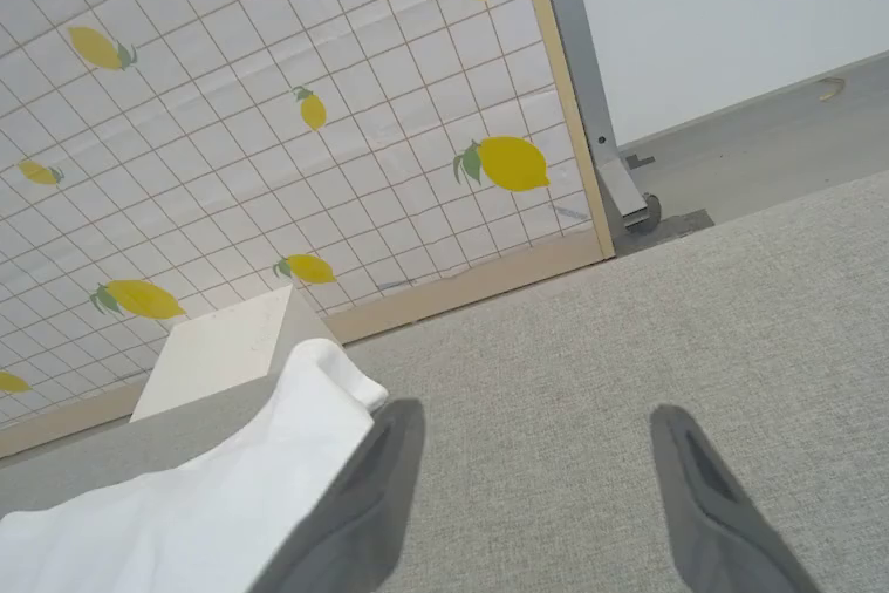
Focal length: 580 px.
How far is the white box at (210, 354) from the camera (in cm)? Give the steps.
Real size ≈ 25.7 cm
Edges: (150, 375), (319, 316)
Size in the image = √((319 - 150)² + (375 - 316)²) = 179 px
Distance = focal length · real size / size in the image = 580 · 25.7 / 179 = 83.3 cm
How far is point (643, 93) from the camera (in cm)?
89.5
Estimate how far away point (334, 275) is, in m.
0.870
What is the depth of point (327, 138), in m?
0.723
